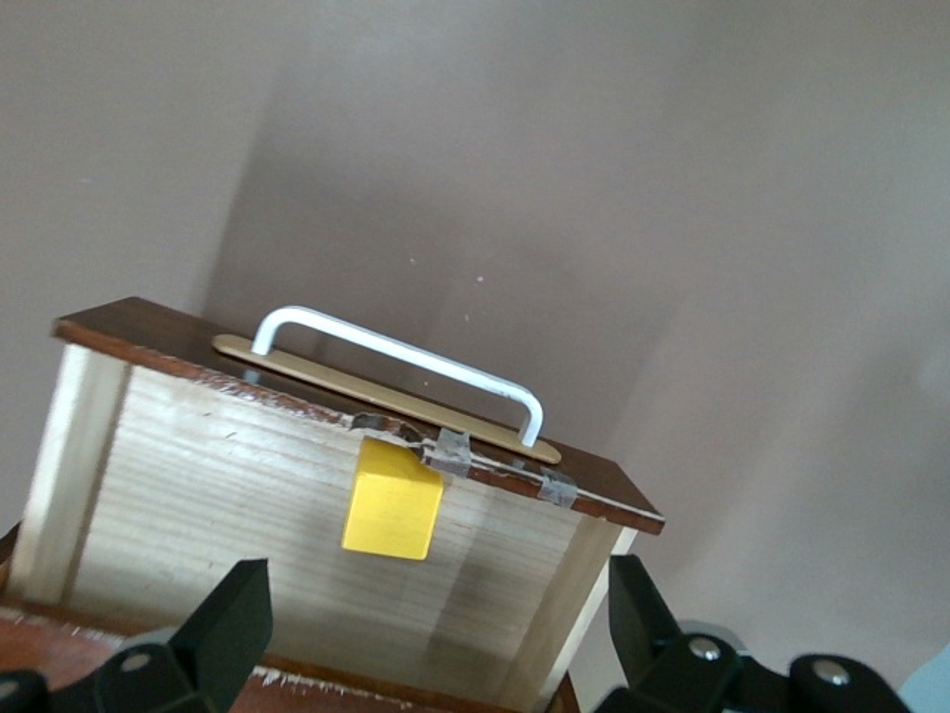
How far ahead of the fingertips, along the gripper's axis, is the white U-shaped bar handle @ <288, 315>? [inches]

5.8

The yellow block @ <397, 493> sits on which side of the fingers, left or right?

left

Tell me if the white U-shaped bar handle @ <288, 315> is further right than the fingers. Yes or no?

No

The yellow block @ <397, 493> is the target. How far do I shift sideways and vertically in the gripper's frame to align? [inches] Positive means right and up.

[-1.3, -1.3]

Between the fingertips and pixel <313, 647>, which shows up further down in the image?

Pixel <313, 647>

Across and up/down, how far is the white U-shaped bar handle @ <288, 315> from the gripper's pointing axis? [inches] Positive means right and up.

[-3.5, 2.6]

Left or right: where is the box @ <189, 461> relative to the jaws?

left

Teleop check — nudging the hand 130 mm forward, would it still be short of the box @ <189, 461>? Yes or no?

Yes

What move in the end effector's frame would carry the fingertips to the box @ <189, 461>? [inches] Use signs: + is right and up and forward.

[-6.4, -0.9, 7.2]

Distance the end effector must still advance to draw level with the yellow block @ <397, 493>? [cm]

15.0

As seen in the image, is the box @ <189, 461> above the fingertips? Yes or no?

Yes

